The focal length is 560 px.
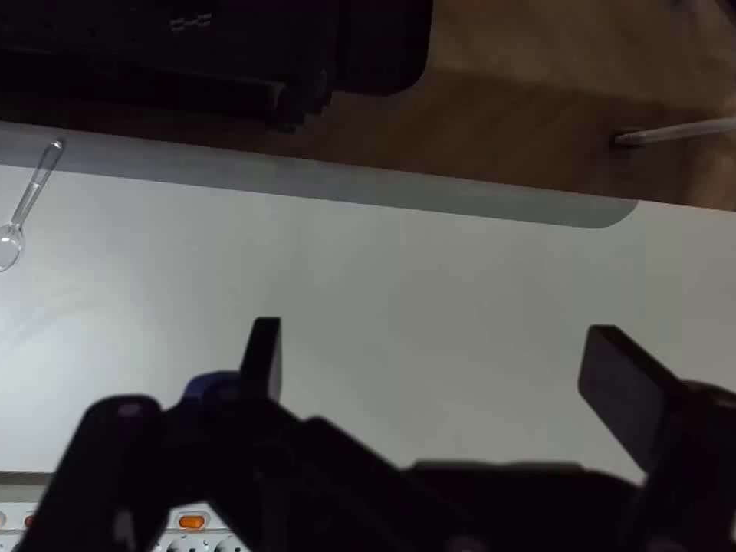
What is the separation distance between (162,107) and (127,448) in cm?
118.5

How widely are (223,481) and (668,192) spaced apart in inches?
65.23

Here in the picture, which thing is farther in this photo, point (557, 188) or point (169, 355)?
point (557, 188)

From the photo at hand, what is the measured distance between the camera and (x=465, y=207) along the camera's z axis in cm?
56.2

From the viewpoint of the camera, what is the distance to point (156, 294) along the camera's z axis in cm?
48.9

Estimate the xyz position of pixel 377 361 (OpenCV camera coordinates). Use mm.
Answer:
(9, 85, 561)

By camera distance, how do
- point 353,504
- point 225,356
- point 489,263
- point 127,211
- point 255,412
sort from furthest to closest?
point 489,263 → point 225,356 → point 127,211 → point 255,412 → point 353,504

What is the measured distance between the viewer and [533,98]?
138.6cm

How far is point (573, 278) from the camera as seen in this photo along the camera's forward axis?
2.004ft

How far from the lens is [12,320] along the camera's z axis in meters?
0.46

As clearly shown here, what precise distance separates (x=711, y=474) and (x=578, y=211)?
54.4 cm

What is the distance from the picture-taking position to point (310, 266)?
52.5cm

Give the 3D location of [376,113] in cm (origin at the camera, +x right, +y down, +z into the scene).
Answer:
(1.8, -37.0, 128.7)

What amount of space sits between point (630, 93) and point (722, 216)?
92.7cm

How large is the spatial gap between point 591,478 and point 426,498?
0.04 metres

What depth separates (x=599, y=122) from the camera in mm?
1442

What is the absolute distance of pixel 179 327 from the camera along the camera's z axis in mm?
499

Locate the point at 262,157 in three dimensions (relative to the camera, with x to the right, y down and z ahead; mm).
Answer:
(-96, -108, 506)

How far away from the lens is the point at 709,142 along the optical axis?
60.79 inches

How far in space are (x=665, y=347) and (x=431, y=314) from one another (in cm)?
29.0

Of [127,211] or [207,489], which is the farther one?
[127,211]

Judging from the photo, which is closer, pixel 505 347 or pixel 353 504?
pixel 353 504

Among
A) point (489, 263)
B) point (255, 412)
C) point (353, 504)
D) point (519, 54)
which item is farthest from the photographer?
point (519, 54)
